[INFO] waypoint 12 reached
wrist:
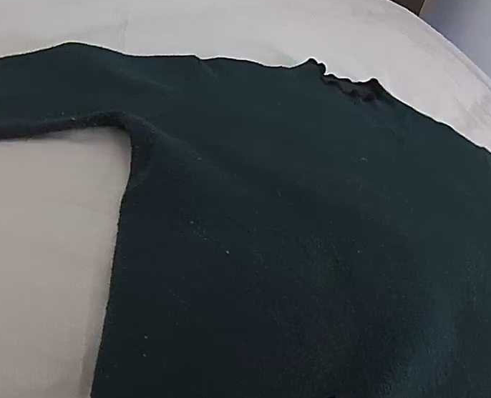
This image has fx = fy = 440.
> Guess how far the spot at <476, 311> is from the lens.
Around 31 centimeters.
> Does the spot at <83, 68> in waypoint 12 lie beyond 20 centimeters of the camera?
Yep.
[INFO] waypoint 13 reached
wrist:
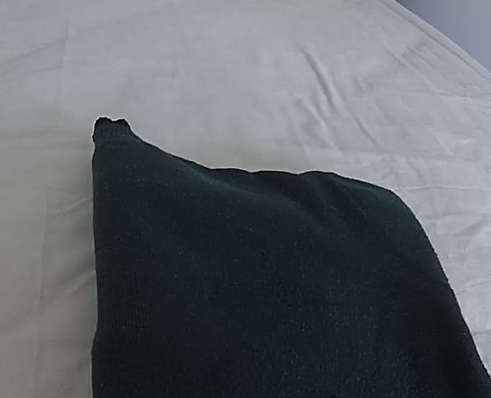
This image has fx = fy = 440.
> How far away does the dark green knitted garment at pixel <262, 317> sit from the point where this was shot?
Around 24 centimeters.
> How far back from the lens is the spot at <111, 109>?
Around 43 centimeters.
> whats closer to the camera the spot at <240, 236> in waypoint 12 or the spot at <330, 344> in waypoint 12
The spot at <330, 344> in waypoint 12.
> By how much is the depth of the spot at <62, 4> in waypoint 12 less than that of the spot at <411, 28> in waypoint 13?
39 centimeters.
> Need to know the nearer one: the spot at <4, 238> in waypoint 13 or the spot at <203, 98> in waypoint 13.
The spot at <4, 238> in waypoint 13.
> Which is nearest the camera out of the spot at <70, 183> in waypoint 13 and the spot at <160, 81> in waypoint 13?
The spot at <70, 183> in waypoint 13.
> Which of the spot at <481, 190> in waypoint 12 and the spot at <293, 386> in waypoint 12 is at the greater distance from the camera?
The spot at <481, 190> in waypoint 12.
